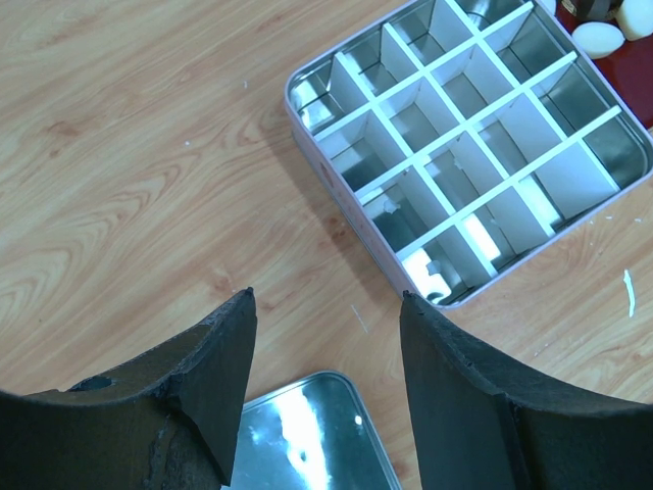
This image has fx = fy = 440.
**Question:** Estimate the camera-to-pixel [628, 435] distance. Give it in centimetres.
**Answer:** 4.2 cm

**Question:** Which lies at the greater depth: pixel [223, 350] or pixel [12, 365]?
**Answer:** Pixel [12, 365]

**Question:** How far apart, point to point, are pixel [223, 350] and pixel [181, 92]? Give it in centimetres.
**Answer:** 29.9 cm

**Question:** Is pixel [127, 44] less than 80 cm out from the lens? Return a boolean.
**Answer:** True

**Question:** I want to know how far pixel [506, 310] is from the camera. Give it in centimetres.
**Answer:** 31.1 cm

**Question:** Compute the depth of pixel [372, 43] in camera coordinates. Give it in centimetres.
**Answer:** 31.2 cm

